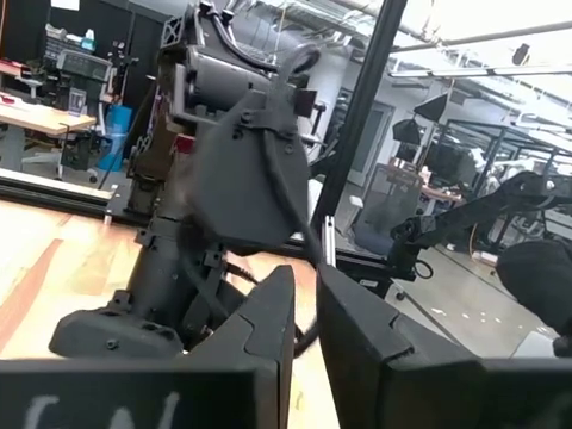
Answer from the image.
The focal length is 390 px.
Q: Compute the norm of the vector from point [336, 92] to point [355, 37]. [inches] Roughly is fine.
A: 29 in
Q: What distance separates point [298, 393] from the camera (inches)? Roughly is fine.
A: 16 in
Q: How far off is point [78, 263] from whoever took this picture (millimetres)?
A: 525 mm
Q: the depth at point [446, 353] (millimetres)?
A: 61 mm
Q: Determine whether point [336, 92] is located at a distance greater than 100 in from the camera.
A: yes
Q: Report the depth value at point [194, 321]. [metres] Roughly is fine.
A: 0.24 m
